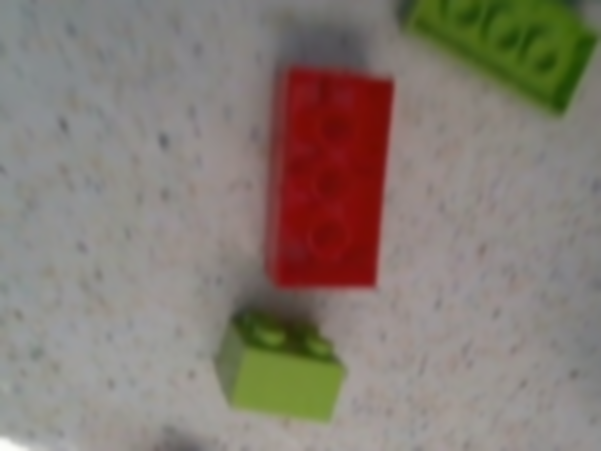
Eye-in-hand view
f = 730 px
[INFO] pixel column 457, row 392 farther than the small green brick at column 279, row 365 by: 2 inches
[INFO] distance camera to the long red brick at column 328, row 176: 9 inches
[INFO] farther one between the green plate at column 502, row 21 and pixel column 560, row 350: pixel column 560, row 350
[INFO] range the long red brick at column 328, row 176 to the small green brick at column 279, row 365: 2 inches
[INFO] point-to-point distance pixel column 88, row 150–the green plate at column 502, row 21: 5 inches
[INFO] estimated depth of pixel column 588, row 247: 11 inches
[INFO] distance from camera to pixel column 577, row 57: 9 inches
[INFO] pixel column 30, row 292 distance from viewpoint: 9 inches
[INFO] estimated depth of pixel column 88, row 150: 9 inches
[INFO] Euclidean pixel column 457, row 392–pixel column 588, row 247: 3 inches
